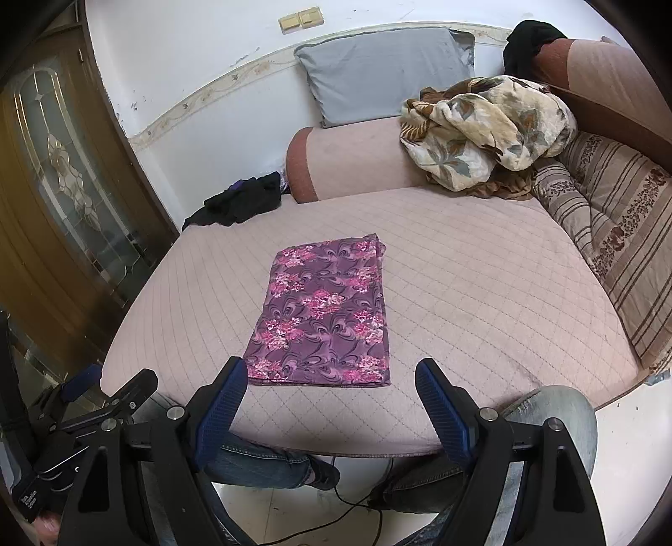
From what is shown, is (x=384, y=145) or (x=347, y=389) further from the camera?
(x=384, y=145)

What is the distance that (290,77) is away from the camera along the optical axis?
0.78 metres

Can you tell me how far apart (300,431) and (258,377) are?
10.2 cm

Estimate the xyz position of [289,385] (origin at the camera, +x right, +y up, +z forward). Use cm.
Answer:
(-6.6, -15.2, 37.8)

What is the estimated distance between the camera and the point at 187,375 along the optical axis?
44.2 cm

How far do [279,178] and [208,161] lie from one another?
1.765 feet

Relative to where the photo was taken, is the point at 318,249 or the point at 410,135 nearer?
the point at 318,249

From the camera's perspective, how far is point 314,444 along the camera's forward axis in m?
0.32

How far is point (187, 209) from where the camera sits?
4.267 ft

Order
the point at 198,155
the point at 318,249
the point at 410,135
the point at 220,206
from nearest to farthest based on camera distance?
the point at 318,249 → the point at 410,135 → the point at 220,206 → the point at 198,155

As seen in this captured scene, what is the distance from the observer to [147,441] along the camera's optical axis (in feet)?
0.20

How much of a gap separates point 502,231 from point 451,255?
158mm

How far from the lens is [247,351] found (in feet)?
1.35

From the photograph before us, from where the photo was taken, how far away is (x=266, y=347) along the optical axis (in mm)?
405

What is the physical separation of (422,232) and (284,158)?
31.19 inches

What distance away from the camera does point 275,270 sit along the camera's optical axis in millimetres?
515

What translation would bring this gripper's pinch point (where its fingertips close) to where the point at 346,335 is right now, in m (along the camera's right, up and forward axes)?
(0.019, -0.035, 0.248)

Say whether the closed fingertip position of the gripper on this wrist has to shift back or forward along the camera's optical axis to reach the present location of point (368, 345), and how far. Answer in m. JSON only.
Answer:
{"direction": "forward", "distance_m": 0.236}

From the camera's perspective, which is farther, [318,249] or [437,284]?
[318,249]

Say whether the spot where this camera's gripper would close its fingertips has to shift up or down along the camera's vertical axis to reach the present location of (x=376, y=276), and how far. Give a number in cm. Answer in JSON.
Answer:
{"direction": "up", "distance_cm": 5.4}

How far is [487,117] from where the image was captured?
1.486ft

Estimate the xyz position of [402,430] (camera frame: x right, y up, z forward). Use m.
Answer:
(0.093, -0.188, 0.296)

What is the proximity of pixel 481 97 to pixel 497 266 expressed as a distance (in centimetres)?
45.6

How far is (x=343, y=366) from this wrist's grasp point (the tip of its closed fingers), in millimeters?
240

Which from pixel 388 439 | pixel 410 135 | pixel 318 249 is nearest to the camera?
pixel 388 439

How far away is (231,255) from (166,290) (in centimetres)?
25.1

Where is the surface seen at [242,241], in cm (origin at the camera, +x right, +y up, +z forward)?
(-27.8, 14.1, 75.8)
